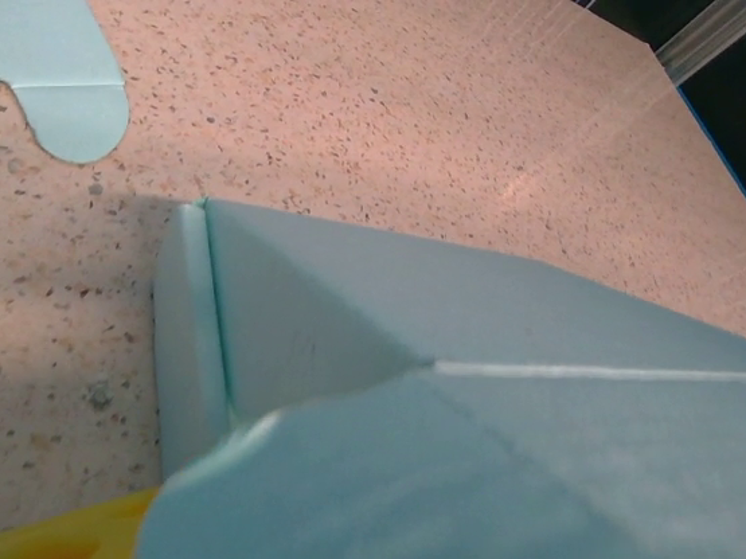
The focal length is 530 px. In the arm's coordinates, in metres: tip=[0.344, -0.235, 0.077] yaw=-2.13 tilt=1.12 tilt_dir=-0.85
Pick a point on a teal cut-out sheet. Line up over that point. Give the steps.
Teal cut-out sheet: pixel (42, 47)
Going straight down, the gripper lands at: (337, 513)
Error right in the picture ≈ -0.090 m
Error up in the picture ≈ 0.159 m
Picture right, in the arm's axes = (cos(yaw), sin(yaw)) = (cos(-2.13), sin(-2.13)) = (-0.531, -0.848)
Picture up, in the arm's axes = (-sin(yaw), cos(yaw)) = (0.848, -0.531)
Move = error right × picture right + error up × picture up = -0.090 × (-0.531, -0.848) + 0.159 × (0.848, -0.531) = (0.183, -0.008) m
New position = tip + move = (0.344, -0.235) + (0.183, -0.008) = (0.527, -0.243) m
Distance to move = √(0.183² + (-0.008)²) = 0.183 m
Already lined up (within 0.02 m)? 0.183 ≥ 0.02, so no
